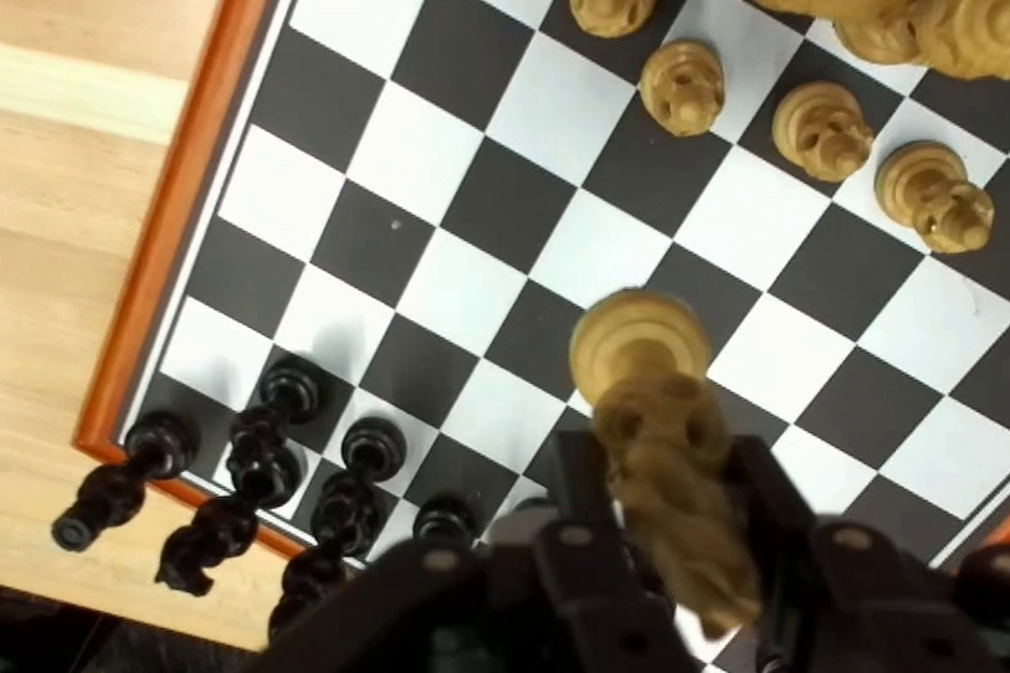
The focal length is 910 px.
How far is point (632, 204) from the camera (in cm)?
32.9
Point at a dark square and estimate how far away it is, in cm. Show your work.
Position in the image: (512, 199)
Edges: (462, 181), (551, 230)
Size in pixels = √((551 − 462)² + (230 − 181)²) = 102 px
True size ≈ 3.8 cm
Depth = focal length × true size / size in pixels = 910 × 3.8 / 102 = 33.9 cm
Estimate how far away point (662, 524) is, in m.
0.150
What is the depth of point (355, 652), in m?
0.100
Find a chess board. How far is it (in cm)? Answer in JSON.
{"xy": [429, 184], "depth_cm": 34.0}
